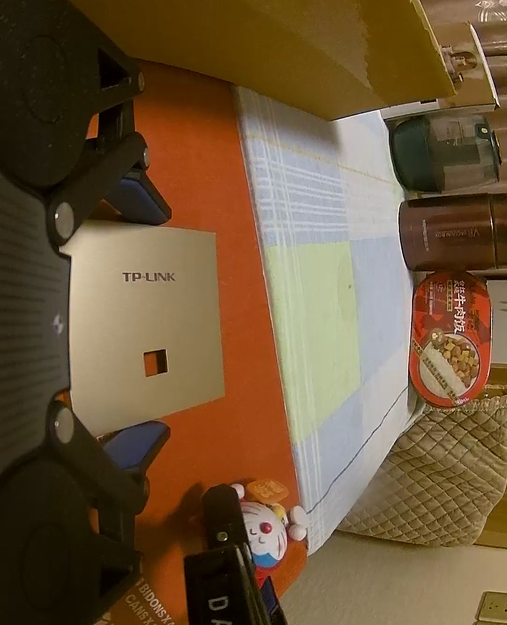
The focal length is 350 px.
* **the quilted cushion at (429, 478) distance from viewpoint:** 0.584 meters
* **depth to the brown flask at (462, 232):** 0.411 meters
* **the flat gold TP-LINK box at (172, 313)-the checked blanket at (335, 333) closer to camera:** The flat gold TP-LINK box
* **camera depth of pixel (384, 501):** 0.652 meters
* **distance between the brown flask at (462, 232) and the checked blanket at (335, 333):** 0.272 meters
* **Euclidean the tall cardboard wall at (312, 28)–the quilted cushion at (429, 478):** 0.733 meters
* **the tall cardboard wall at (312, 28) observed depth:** 0.134 meters
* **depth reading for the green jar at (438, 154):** 0.418 meters
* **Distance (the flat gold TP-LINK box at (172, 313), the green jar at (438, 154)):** 0.471 meters
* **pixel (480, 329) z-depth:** 0.449 meters
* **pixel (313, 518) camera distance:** 0.278 meters
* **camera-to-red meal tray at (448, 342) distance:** 0.465 meters
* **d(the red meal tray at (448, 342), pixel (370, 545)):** 0.611 meters
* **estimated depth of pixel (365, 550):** 0.711 meters
